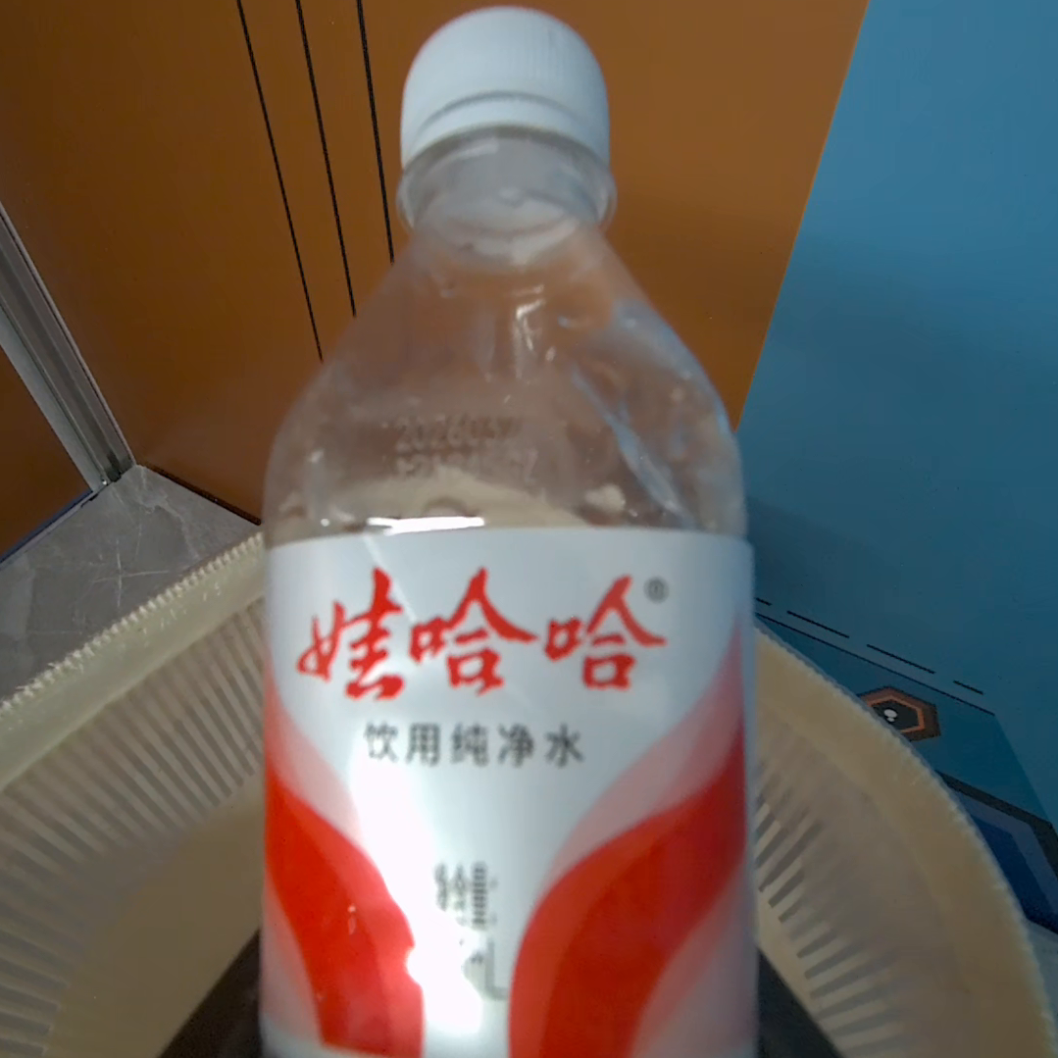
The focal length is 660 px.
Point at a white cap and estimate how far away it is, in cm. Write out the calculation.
Pixel: (507, 69)
Endpoints: (405, 86), (604, 84)
Size in the image = √((604 − 405)² + (86 − 84)²) = 199 px
Physical size ≈ 3.0 cm
Distance = focal length × physical size ÷ size in the image = 660 × 3.0 ÷ 199 = 9.9 cm
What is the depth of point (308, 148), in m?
0.347
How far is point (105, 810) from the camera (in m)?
0.222
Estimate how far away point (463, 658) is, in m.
0.062
